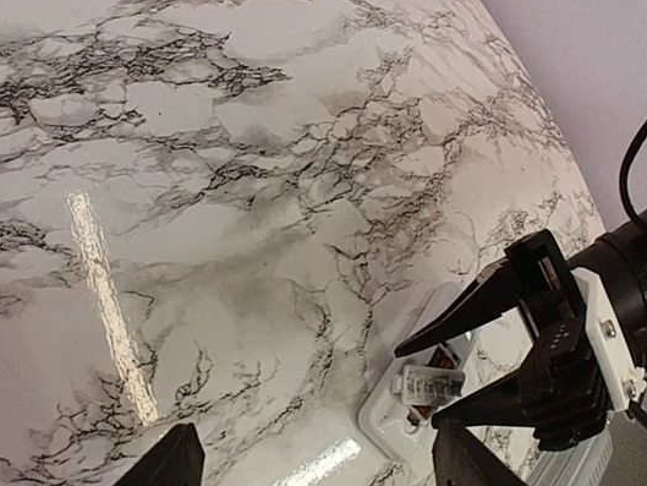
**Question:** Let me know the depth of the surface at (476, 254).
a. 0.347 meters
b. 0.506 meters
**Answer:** a. 0.347 meters

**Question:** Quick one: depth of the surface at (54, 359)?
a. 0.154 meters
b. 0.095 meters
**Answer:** a. 0.154 meters

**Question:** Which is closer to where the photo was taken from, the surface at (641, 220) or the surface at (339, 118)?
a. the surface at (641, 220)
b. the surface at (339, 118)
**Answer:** a. the surface at (641, 220)

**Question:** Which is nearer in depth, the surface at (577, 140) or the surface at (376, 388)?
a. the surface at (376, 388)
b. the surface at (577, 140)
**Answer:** a. the surface at (376, 388)

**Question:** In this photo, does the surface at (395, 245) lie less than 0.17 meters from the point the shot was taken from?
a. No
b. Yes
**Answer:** a. No

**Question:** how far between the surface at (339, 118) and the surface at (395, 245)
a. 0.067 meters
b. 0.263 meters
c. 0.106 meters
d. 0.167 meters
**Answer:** c. 0.106 meters

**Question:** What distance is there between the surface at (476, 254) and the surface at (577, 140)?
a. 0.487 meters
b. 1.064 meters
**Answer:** a. 0.487 meters

